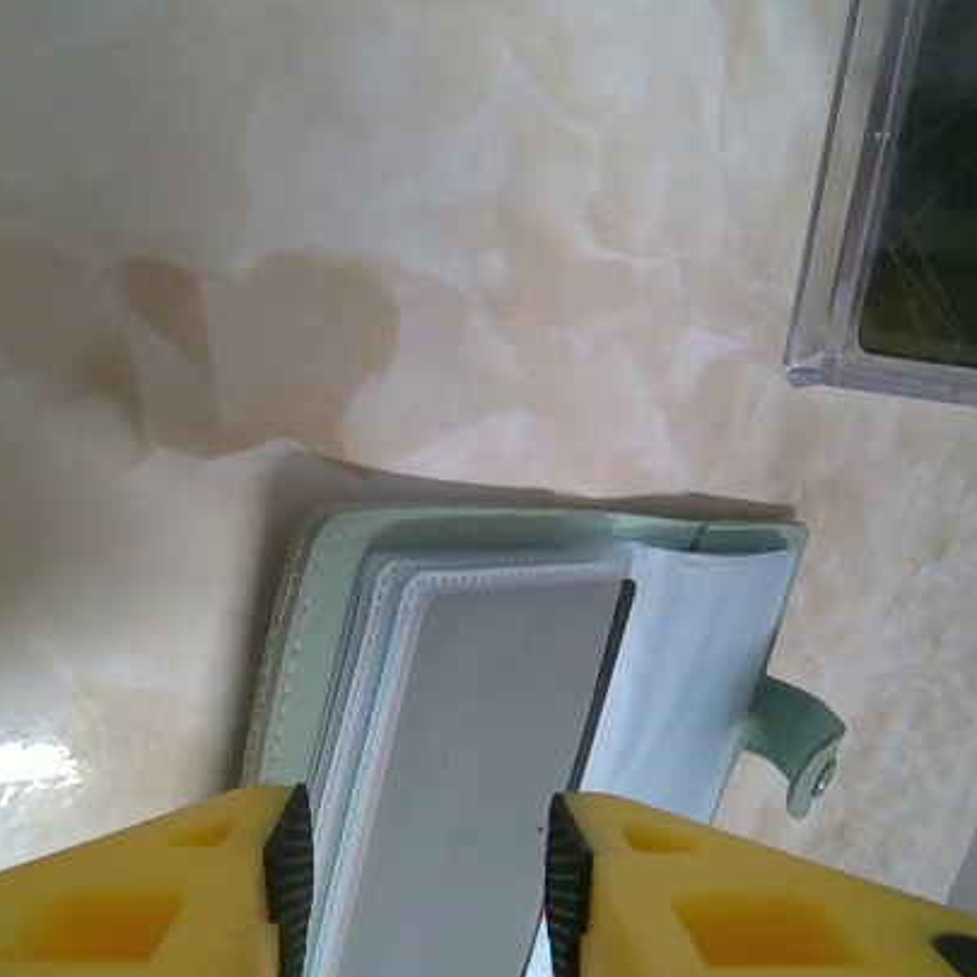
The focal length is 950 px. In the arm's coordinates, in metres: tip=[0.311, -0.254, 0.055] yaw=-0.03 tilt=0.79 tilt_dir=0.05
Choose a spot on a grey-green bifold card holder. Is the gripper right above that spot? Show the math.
Grey-green bifold card holder: at (469, 662)
Going straight down, the gripper lands at: (201, 667)
Offset right in the picture ≈ 0.034 m
Offset up in the picture ≈ -0.009 m
Picture right, in the arm's axes = (cos(yaw), sin(yaw)) = (cos(-0.03), sin(-0.03)) = (1.000, -0.030)
Picture up, in the arm's axes = (-sin(yaw), cos(yaw)) = (0.030, 1.000)
Move = offset right * picture right + offset up * picture up = 0.034 * (1.000, -0.030) + (-0.009) * (0.030, 1.000) = (0.034, -0.010) m
New position = tip + move = (0.311, -0.254) + (0.034, -0.010) = (0.345, -0.264) m
Length of the move = sqrt(0.034^2 + (-0.010)^2) = 0.035 m
Lined up (within 0.02 m)? 0.035 >= 0.02, so no
